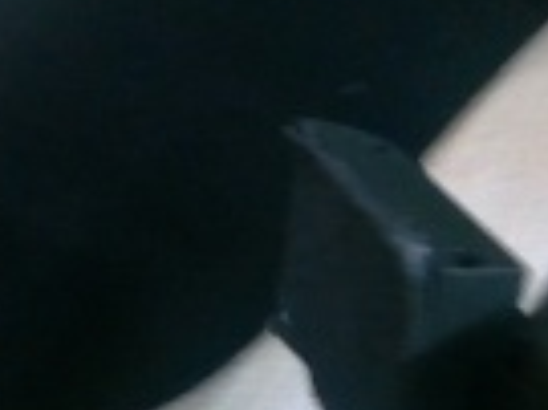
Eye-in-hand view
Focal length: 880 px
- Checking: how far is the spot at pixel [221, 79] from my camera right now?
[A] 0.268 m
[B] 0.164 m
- B
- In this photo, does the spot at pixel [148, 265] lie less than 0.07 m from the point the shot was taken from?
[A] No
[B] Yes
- A
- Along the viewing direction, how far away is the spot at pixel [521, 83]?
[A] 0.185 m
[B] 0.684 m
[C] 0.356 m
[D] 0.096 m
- A
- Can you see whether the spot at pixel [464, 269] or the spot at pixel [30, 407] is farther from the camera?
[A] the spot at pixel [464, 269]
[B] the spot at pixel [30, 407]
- B
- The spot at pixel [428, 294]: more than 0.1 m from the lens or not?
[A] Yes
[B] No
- B
